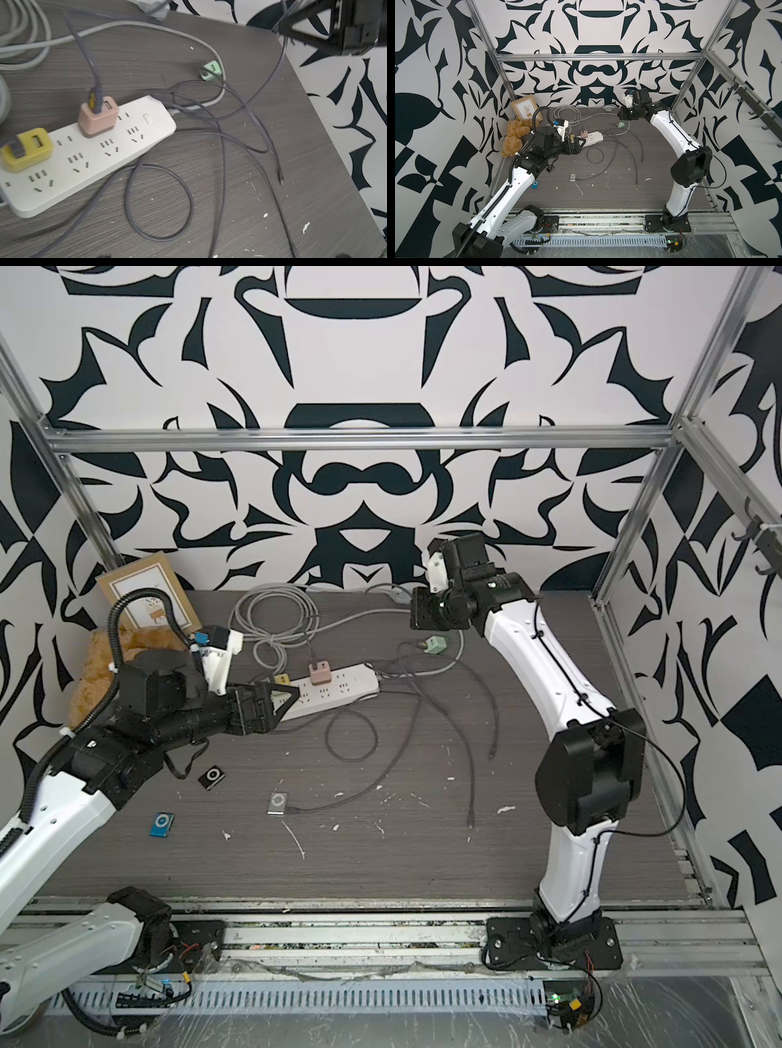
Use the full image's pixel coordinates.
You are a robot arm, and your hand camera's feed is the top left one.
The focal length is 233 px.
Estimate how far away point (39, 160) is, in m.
0.256
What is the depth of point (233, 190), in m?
0.446
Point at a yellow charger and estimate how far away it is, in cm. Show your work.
Position in the image: (27, 150)
Opposite edges: (19, 134), (33, 165)
Size in pixels = √((33 − 19)² + (165 − 134)²) = 34 px
Real size ≈ 3.4 cm
Distance from the camera = focal length × real size / size in pixels = 233 × 3.4 / 34 = 23.3 cm
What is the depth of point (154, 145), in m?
0.396
